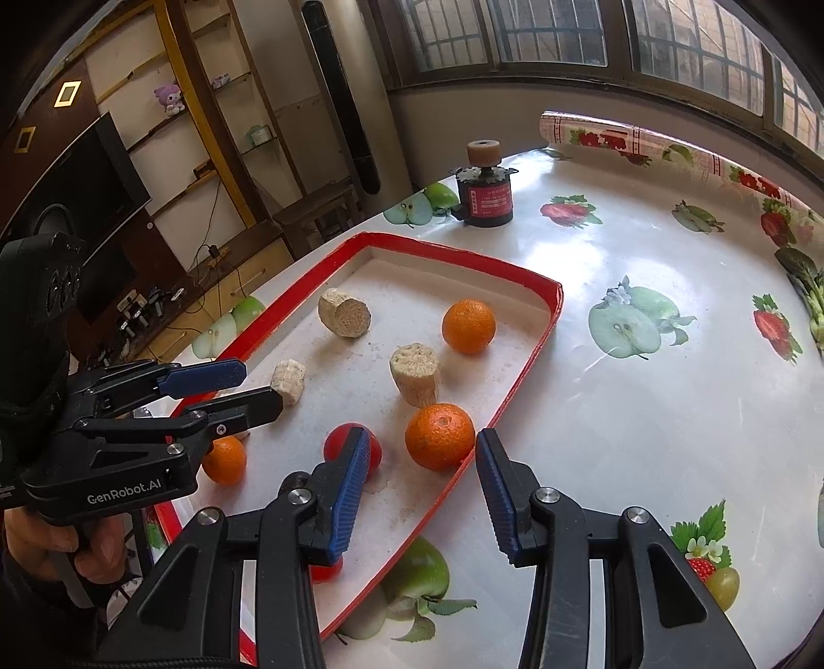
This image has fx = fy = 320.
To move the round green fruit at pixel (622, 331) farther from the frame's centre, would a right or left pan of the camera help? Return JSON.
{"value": "left"}
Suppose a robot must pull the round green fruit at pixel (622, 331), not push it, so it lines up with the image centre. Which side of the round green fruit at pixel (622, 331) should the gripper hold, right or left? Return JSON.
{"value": "left"}
